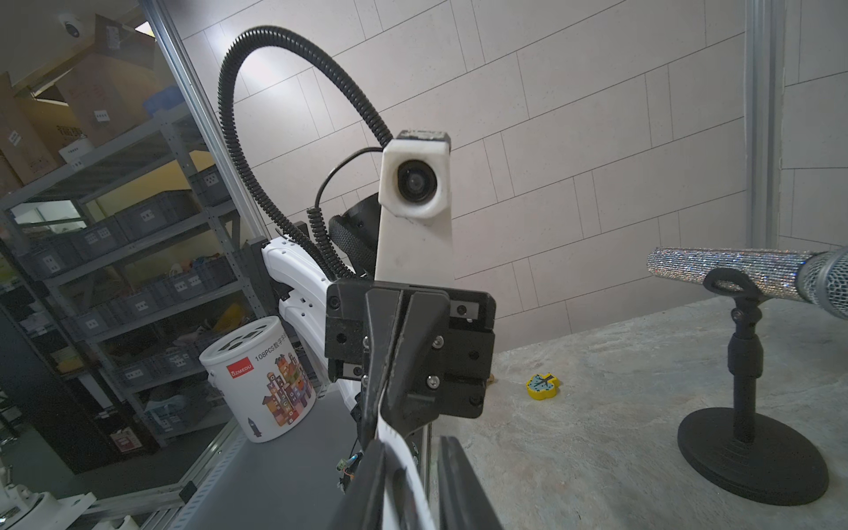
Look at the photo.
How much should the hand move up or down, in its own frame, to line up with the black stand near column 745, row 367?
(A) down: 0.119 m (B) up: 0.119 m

A

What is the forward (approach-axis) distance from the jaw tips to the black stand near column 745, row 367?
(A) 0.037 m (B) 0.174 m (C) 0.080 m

B

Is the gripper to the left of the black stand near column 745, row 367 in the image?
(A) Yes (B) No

A

